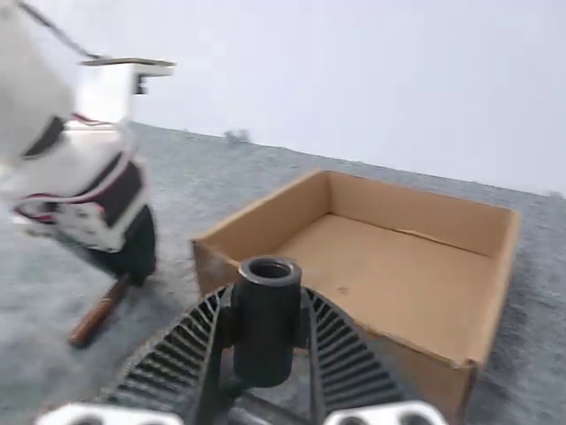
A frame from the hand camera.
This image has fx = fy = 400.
[INFO] the black sleeve depth (from camera) (cm): 11.2
[INFO] the black sleeve width (cm): 1.9
[INFO] the black sleeve max extent (cm): 3.9
